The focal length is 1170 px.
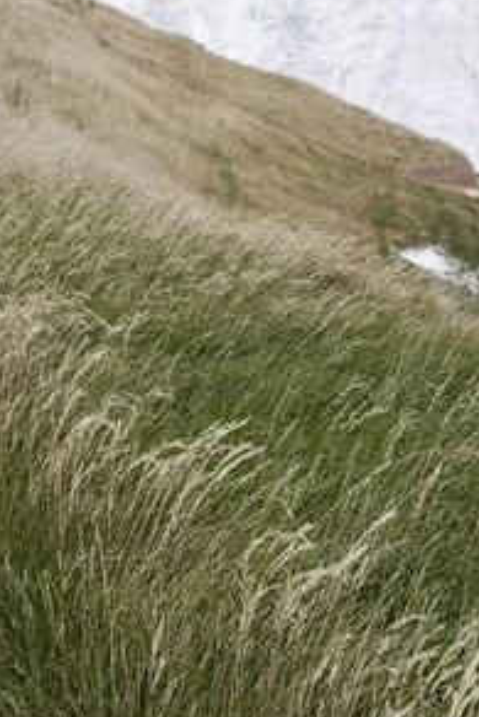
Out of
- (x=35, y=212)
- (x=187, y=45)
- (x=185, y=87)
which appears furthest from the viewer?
(x=187, y=45)

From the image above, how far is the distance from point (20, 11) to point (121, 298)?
28904mm

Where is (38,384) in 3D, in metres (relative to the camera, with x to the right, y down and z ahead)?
(-0.80, 0.10, 4.61)

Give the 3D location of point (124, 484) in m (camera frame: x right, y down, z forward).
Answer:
(-0.41, 0.45, 4.08)

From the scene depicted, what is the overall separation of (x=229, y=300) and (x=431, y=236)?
31461 mm

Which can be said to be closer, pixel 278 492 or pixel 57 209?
pixel 278 492

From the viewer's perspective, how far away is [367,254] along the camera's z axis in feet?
31.0

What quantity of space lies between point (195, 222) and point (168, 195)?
9.52ft

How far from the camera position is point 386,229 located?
36123 mm

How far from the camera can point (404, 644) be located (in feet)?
10.7

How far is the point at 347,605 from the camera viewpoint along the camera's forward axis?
10.6 feet

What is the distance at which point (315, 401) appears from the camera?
5.27 metres

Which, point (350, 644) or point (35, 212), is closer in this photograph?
point (350, 644)

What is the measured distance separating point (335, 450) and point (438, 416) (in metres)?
0.81

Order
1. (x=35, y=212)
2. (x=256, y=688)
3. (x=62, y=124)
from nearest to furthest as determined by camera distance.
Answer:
(x=256, y=688), (x=35, y=212), (x=62, y=124)

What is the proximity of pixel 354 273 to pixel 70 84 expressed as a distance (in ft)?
64.0

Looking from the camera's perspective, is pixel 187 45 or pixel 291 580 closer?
pixel 291 580

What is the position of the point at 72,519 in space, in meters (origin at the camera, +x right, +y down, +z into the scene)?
(-0.56, 0.54, 3.86)

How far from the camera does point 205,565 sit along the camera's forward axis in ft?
11.4

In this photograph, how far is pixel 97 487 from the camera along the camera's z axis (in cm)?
400

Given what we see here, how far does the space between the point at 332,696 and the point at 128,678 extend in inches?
23.8

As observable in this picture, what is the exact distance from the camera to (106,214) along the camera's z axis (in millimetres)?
8544

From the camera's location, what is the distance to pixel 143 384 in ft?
16.8
